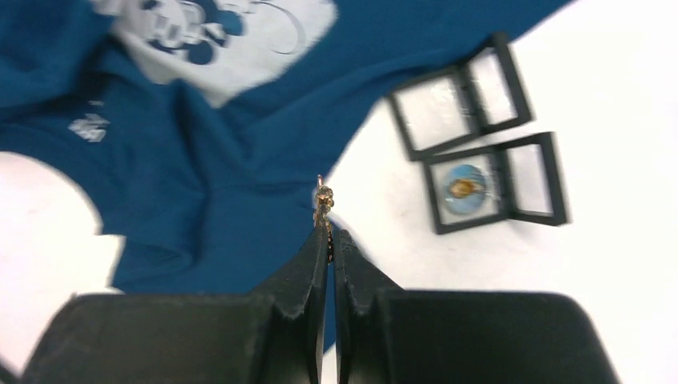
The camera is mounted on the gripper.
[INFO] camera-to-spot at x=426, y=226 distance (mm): 313
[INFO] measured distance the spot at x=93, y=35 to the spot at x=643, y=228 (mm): 501
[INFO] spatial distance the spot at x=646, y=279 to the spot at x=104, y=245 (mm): 498
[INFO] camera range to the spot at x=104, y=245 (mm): 288
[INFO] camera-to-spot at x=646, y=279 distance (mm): 332
